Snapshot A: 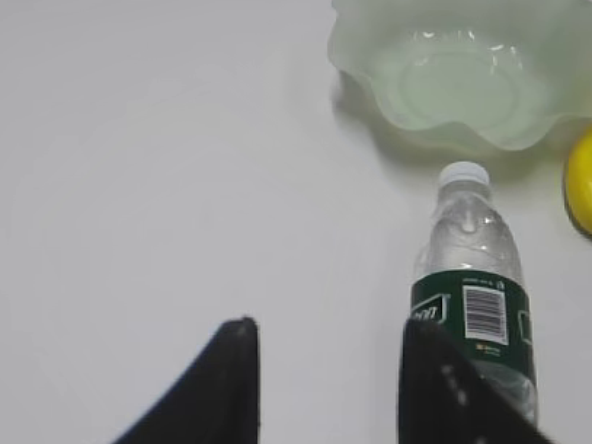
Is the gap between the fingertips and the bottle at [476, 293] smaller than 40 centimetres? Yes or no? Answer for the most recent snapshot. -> Yes
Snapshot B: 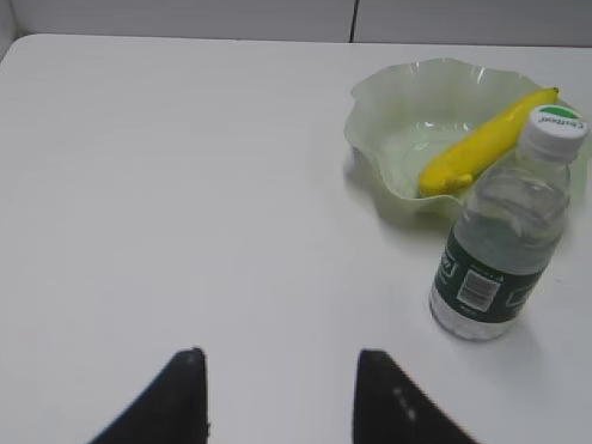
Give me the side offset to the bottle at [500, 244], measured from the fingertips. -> Right by 13.3 centimetres
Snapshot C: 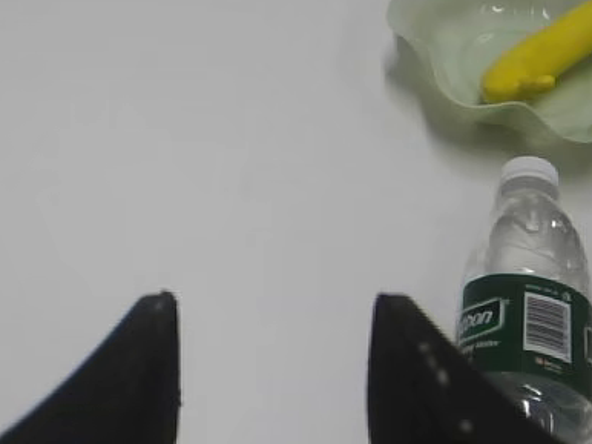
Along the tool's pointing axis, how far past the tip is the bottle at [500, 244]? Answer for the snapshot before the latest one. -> 22.4 centimetres
